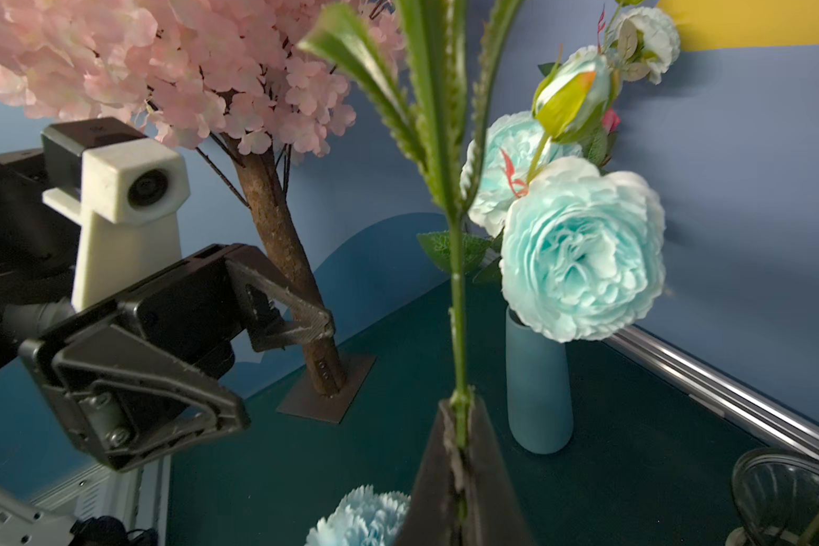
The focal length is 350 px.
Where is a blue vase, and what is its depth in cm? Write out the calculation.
Pixel: (539, 400)
Edges: (506, 382), (568, 378)
Apparent span = √((568 - 506)² + (382 - 378)²) = 62 px
True span ≈ 8.5 cm
Depth = focal length × true span / apparent span = 350 × 8.5 / 62 = 48.0 cm
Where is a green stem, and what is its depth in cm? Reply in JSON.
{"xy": [532, 172], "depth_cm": 17.4}
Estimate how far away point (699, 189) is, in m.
0.459
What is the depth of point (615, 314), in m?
0.149
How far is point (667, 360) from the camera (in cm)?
55.8
